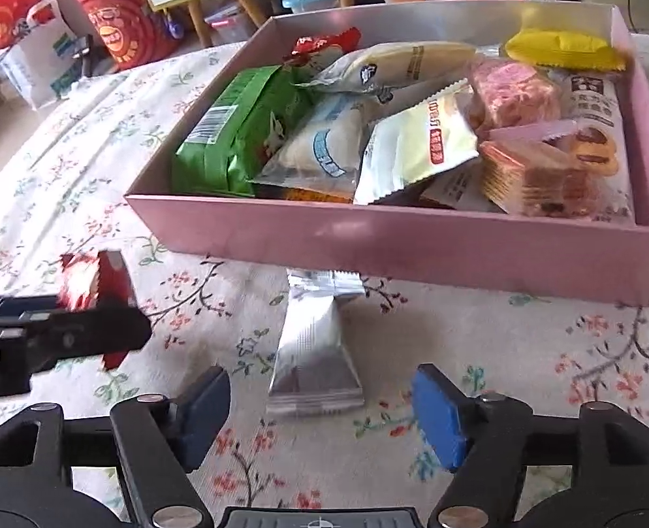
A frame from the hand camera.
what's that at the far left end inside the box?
it's a shiny green snack packet with a barcode on it.
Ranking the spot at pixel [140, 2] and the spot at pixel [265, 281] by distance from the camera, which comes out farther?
the spot at pixel [140, 2]
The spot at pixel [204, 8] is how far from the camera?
119.0 cm
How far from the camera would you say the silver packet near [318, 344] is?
18.8 cm
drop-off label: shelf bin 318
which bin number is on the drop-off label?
318
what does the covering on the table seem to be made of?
fabric, maybe cotton
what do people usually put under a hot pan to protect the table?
a trivet or heat mat
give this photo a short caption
robot grippers by a box of snacks
